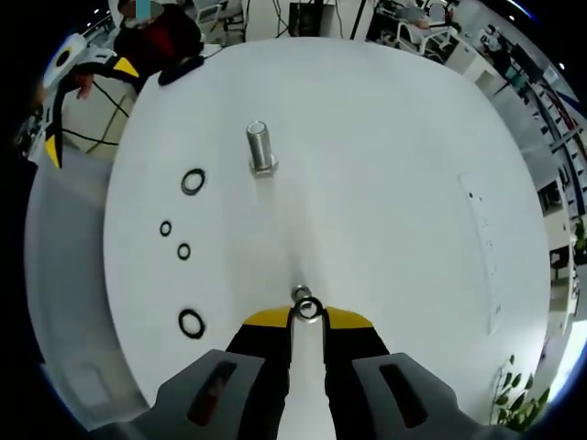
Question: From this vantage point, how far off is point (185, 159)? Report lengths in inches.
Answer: 8.4 inches

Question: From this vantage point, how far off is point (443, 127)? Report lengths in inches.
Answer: 10.4 inches

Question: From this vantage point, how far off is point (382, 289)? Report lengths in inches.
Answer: 7.4 inches

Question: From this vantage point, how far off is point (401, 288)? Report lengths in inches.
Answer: 7.5 inches

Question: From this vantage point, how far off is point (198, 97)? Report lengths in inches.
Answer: 9.6 inches

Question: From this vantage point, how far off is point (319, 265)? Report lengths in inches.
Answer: 7.5 inches

